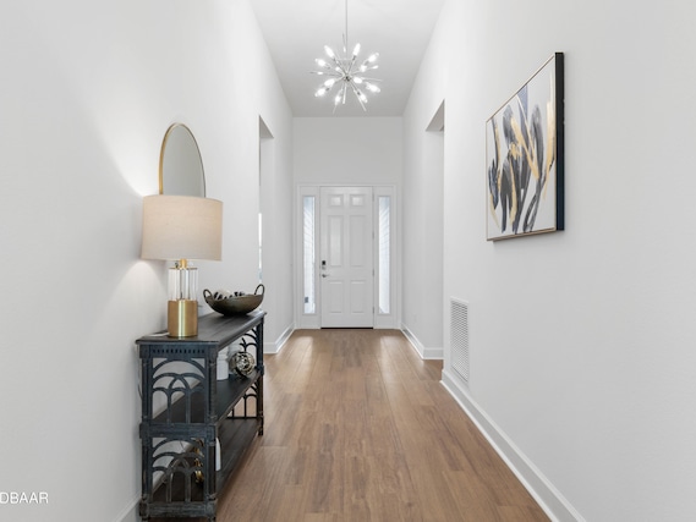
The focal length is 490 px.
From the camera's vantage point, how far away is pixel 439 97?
4469mm

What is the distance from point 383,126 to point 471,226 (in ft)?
13.9

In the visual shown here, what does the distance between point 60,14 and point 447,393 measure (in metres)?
3.47

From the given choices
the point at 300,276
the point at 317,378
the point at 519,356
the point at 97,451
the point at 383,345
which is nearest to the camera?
the point at 97,451

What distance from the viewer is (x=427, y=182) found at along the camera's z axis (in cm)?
532

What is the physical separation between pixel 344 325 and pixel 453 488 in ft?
16.8

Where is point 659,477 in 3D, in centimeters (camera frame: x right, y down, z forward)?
(87, 61, 137)

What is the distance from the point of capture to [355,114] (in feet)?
23.3

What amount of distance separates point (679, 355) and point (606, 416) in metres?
0.44

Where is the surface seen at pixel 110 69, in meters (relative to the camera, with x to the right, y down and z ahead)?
(-0.86, -0.69, 1.75)

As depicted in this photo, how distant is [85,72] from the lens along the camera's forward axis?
1574 millimetres

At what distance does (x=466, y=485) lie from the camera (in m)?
2.31

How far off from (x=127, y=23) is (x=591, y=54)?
174 cm

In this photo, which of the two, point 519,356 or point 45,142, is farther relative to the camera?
point 519,356

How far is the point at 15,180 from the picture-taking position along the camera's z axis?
1.24 metres

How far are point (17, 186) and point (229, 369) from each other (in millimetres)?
1708

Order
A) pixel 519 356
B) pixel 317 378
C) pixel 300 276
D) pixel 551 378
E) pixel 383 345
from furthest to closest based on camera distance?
pixel 300 276, pixel 383 345, pixel 317 378, pixel 519 356, pixel 551 378

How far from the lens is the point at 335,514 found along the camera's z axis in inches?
80.8

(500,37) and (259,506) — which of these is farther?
(500,37)

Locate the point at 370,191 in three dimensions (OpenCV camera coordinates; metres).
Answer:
(0.33, -1.04, 7.29)

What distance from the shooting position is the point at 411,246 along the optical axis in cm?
626

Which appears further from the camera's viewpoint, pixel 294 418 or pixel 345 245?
pixel 345 245

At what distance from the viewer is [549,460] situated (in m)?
2.07
